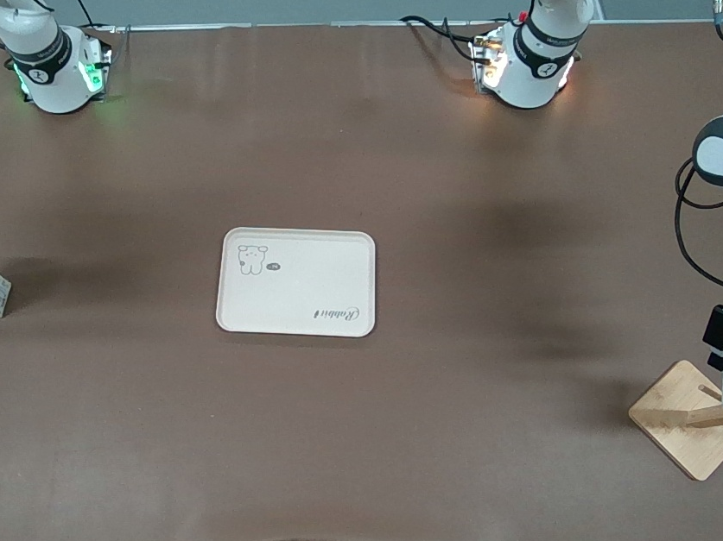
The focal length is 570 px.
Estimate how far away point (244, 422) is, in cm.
104.2
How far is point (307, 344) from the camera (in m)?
1.083
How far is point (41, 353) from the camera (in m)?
1.097
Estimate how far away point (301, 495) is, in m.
0.994
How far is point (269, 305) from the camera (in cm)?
111.8
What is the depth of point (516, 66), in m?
1.190
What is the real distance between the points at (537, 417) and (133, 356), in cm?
75.5
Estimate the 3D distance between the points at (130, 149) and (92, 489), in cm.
70.1
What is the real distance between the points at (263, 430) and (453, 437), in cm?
34.0
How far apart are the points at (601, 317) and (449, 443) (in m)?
0.394
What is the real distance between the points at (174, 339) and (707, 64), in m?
1.354
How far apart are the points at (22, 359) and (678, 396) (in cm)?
121.6
